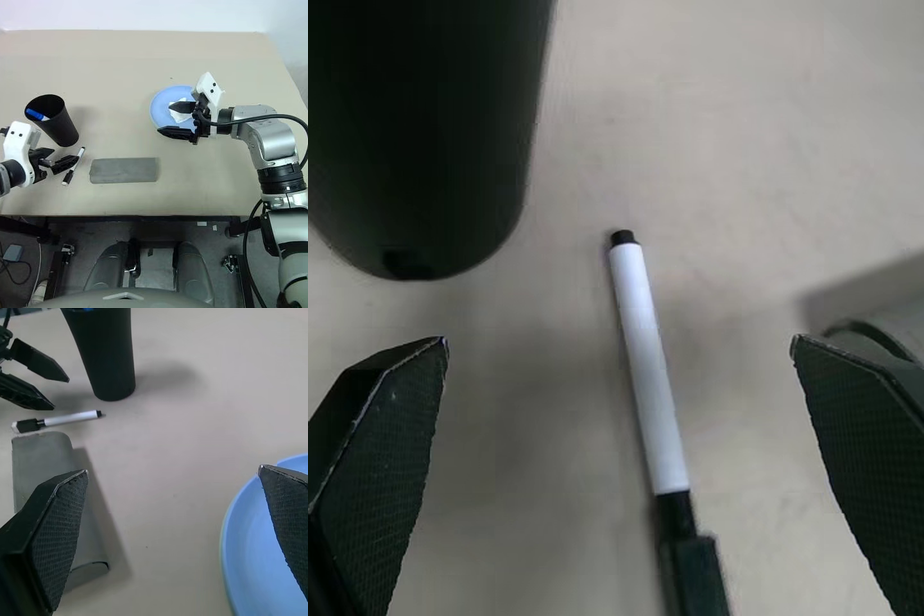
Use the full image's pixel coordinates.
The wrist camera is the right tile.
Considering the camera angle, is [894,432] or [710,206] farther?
[710,206]

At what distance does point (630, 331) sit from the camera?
0.130 m

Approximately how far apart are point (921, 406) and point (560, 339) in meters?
0.082

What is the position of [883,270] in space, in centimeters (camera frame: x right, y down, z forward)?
(8.1, -1.1, 15.7)

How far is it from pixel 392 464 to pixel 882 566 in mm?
73

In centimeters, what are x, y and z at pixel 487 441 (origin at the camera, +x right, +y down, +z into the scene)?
(-3.0, 3.1, 11.4)

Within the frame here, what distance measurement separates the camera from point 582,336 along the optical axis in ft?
0.432

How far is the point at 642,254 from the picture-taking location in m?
0.141

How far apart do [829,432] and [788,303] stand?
0.201ft

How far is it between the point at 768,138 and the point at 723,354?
0.264ft

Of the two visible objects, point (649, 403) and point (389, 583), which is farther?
point (649, 403)

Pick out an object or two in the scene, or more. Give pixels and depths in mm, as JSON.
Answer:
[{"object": "black-capped marker", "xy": [646, 368], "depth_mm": 125}]

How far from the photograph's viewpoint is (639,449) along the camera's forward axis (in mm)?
123

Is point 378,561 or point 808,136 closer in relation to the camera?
point 378,561

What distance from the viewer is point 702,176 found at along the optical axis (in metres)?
0.160

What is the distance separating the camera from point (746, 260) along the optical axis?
0.151 m

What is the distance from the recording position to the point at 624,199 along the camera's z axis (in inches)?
5.92

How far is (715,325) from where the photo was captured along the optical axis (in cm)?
14.0
